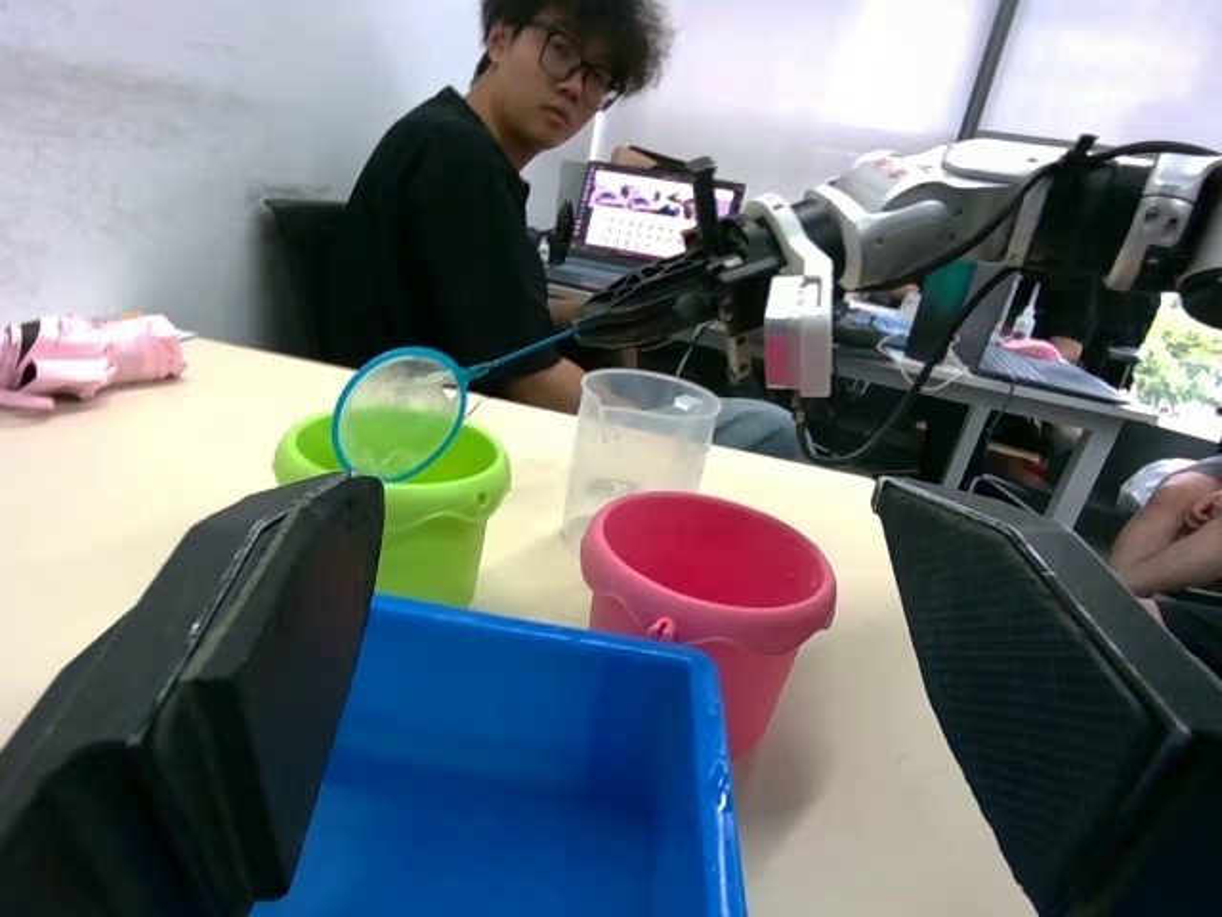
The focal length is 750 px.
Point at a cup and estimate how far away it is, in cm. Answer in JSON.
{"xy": [646, 425], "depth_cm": 41.3}
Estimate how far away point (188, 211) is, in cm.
85.3
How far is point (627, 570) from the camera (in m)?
0.304
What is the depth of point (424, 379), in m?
0.359
